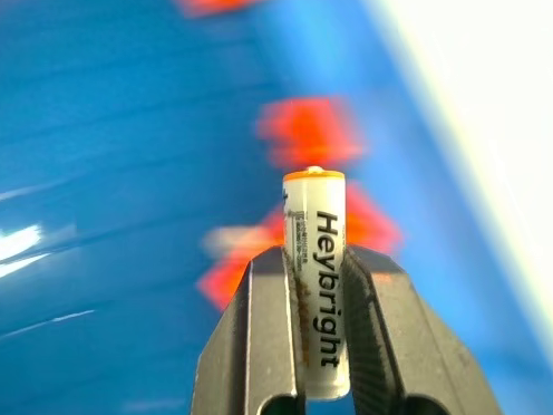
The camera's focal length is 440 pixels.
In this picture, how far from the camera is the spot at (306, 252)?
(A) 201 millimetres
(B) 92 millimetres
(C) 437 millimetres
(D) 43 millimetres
B
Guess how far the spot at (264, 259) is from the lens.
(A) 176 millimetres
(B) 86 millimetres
B
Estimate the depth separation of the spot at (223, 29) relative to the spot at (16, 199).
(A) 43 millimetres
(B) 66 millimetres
A
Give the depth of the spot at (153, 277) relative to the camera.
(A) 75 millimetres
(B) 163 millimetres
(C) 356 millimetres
B
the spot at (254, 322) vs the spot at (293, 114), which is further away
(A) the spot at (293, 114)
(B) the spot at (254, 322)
A
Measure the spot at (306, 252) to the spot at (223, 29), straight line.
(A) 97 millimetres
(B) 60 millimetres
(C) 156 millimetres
C
